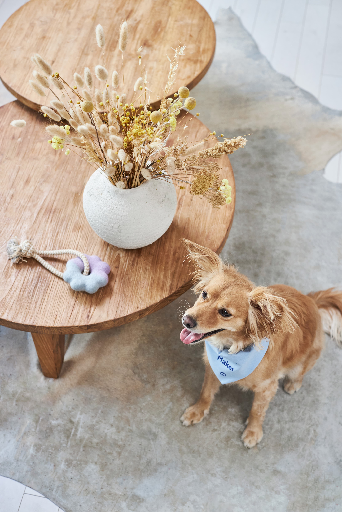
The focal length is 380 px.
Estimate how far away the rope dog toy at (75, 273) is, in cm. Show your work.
Opposite edges: (7, 251), (108, 278)
True span ≈ 35.6 cm
Apparent span = √((108 - 7)² + (278 - 251)²) = 105 px
Depth = focal length · true span / apparent span = 380 · 35.6 / 105 = 128.8 cm
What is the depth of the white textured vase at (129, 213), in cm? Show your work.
Opposite edges: (82, 207), (176, 207)
True span ≈ 29.7 cm
Apparent span = 176 - 82 = 94 px
Depth = focal length · true span / apparent span = 380 · 29.7 / 94 = 120.1 cm
